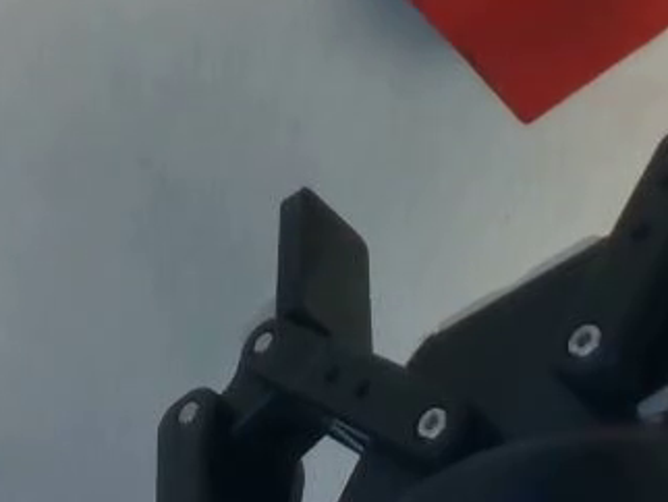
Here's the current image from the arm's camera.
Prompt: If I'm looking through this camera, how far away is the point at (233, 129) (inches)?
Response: roughly 13.9 in

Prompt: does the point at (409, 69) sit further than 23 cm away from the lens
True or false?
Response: true

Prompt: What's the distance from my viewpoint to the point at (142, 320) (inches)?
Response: roughly 15.8 in

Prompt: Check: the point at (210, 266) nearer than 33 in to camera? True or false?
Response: true

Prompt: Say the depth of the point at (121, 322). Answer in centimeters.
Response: roughly 40.2 cm

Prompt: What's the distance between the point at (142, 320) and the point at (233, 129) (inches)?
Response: roughly 3.2 in

